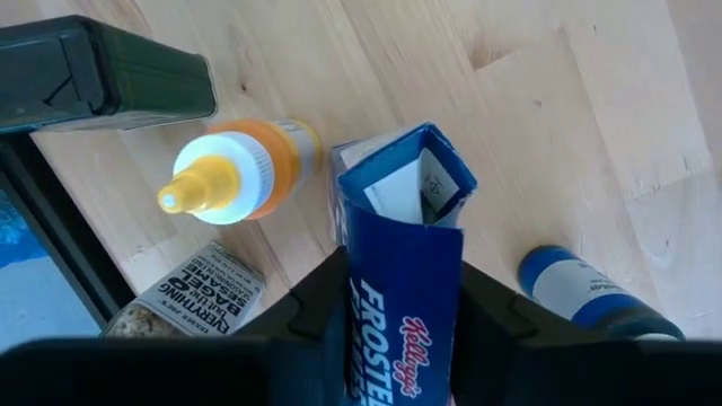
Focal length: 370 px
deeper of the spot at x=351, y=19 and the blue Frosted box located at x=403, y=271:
The spot at x=351, y=19
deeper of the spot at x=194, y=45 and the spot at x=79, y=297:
The spot at x=79, y=297
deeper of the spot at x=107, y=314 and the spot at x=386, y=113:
The spot at x=107, y=314
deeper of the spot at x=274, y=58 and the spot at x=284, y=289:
The spot at x=284, y=289
